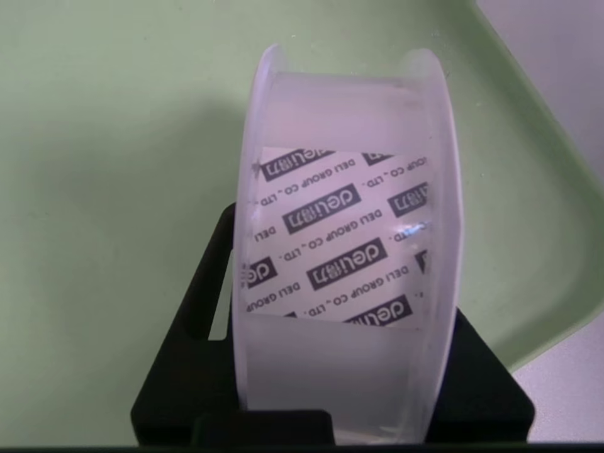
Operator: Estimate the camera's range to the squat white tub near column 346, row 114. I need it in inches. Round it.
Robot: 3 in.
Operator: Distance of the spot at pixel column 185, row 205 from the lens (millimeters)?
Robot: 168 mm.
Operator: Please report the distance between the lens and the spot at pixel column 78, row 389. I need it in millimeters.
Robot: 164 mm.
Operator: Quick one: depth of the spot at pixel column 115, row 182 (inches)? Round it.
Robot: 7 in.
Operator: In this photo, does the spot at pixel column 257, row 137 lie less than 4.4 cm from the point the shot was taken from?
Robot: No.
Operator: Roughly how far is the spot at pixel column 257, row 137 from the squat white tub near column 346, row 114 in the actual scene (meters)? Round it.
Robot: 0.02 m.
